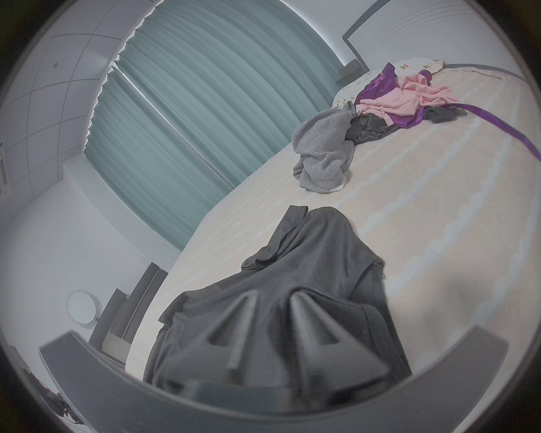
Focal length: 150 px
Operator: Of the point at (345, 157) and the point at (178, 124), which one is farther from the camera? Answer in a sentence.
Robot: For the point at (178, 124) versus the point at (345, 157), the deeper object is the point at (178, 124).
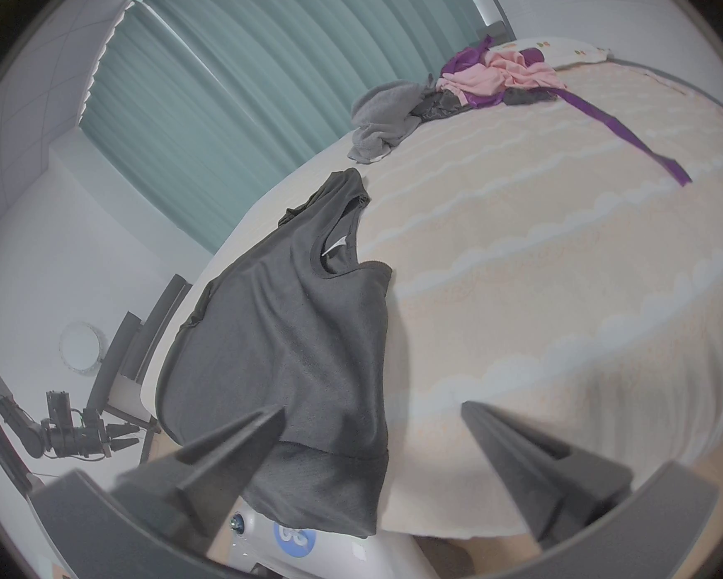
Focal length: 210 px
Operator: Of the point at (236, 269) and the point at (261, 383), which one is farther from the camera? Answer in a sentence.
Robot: For the point at (261, 383) versus the point at (236, 269), the deeper object is the point at (236, 269).
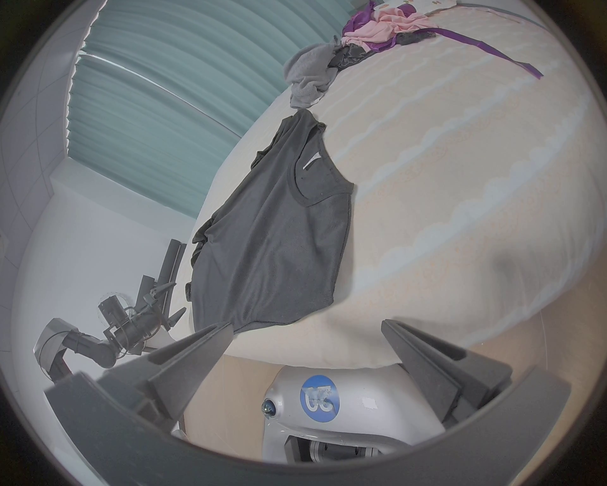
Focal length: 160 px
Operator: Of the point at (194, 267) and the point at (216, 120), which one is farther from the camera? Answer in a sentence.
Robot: For the point at (216, 120) versus the point at (194, 267), the deeper object is the point at (216, 120).
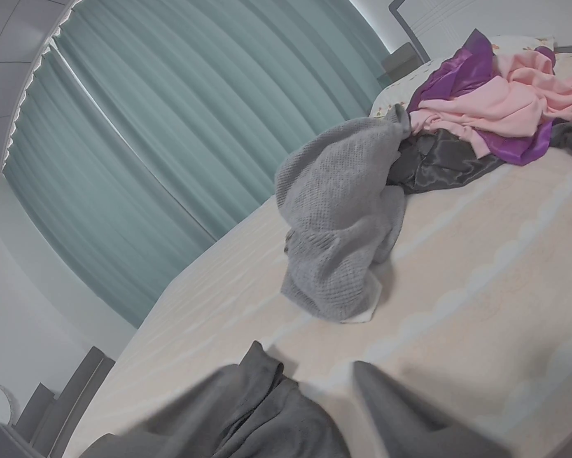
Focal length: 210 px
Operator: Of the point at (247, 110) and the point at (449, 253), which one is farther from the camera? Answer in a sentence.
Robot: For the point at (449, 253) versus the point at (247, 110), the deeper object is the point at (247, 110).
